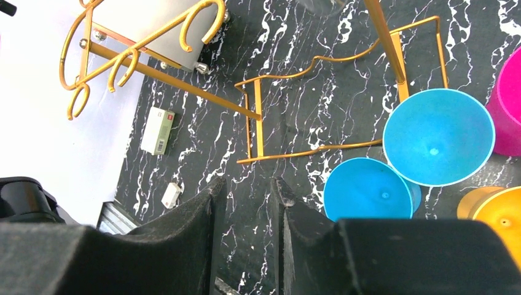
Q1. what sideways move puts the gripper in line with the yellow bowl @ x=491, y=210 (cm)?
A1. right by 24.4

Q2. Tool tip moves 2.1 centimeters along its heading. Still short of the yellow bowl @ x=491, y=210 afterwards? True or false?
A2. True

